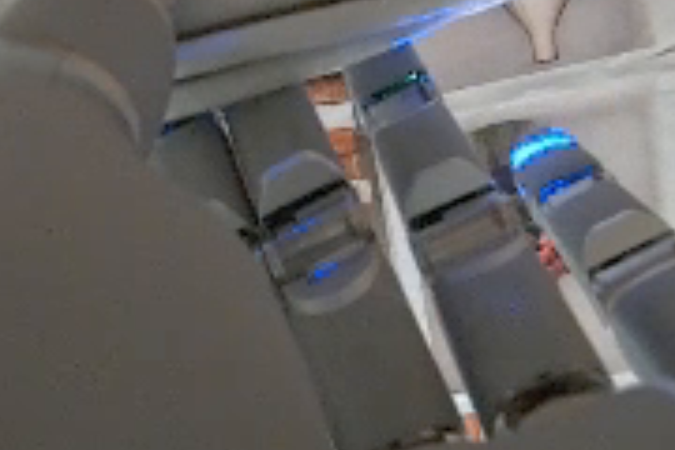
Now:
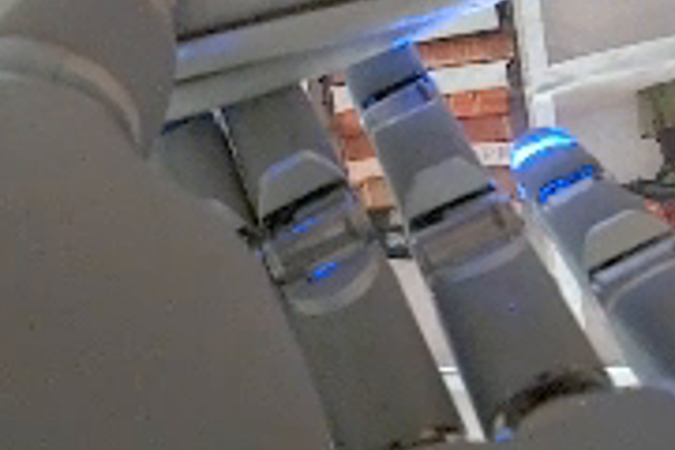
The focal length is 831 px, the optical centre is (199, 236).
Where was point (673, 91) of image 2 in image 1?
[503, 132]
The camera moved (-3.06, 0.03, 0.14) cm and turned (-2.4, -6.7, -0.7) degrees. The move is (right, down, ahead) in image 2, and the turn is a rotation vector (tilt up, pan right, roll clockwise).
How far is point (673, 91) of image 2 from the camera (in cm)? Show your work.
Match in image 1: (503, 132)
Lens distortion: small, but non-square pixels can throw off triangulation
Estimated depth ~ 52.7 cm
